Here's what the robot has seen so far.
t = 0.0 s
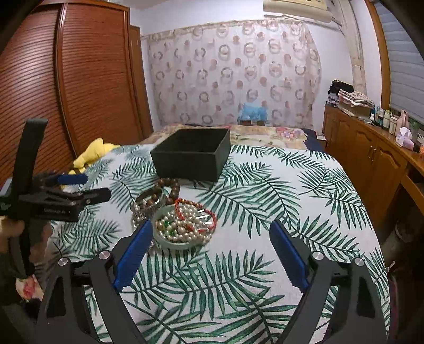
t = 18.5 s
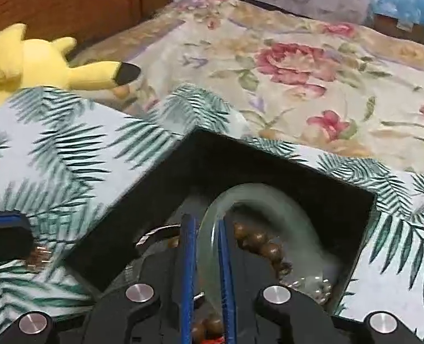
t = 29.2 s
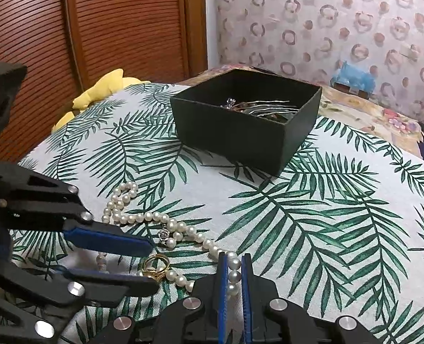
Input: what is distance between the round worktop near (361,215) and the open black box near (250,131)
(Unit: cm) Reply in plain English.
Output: ~12.2 centimeters
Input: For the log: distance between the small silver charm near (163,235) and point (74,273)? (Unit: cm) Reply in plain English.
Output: ~8.1 centimeters
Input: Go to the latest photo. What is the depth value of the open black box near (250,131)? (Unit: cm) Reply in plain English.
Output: Roughly 18.8 centimeters from the viewpoint.
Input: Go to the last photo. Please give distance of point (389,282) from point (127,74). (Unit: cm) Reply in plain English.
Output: Somewhere around 123.6 centimeters.
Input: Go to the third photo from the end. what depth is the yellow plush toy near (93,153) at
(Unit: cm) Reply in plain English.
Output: 64.4 centimeters from the camera.
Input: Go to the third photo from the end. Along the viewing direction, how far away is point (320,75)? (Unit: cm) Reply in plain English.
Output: 139.1 centimeters or so.
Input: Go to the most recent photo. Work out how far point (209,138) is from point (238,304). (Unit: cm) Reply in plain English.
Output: Roughly 15.8 centimeters in a straight line.
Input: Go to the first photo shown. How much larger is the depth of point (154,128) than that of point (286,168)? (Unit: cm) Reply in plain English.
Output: 213.7 centimeters behind.
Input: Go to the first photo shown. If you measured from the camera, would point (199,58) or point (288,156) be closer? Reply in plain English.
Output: Point (288,156), I think.
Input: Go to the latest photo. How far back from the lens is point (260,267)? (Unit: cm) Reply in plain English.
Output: About 13.7 centimeters.
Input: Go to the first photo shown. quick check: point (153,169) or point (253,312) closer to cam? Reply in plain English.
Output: Point (253,312).
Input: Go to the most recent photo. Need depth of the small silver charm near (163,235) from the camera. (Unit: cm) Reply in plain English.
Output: I'd say 16.3 centimeters.
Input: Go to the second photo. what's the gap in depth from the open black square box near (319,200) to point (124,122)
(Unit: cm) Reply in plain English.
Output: Just about 13.0 centimeters.
